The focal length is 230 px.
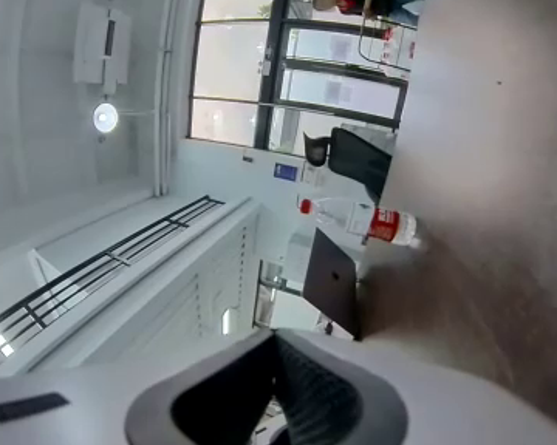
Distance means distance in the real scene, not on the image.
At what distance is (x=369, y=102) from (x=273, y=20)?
2.391 m

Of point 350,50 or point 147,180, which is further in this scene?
point 147,180

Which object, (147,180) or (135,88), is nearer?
(135,88)

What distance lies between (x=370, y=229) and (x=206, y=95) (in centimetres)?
532.8

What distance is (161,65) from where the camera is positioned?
12.710 ft

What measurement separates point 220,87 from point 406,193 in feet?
16.583

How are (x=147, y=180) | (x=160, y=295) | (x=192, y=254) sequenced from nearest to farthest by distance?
(x=160, y=295) → (x=192, y=254) → (x=147, y=180)

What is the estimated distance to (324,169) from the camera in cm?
380.6

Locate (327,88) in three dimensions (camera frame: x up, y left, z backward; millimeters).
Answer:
(2439, -891, -3839)

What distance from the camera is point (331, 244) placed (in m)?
0.767

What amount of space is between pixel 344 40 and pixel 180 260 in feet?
14.533

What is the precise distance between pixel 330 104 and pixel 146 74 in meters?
3.877

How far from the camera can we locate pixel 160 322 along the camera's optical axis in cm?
279.6

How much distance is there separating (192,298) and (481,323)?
3901 mm

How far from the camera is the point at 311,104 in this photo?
13.258 feet

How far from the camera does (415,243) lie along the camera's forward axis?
0.383m

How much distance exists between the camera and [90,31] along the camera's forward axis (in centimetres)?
259.9

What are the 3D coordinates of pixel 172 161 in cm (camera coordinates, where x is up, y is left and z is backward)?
(144.6, 252.8, -516.5)

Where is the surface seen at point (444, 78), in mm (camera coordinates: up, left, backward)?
(274, -318, -344)

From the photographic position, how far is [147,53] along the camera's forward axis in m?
3.814

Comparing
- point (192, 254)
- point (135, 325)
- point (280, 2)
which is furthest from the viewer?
point (280, 2)

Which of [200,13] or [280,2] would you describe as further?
[200,13]

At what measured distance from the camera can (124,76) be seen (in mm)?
3600
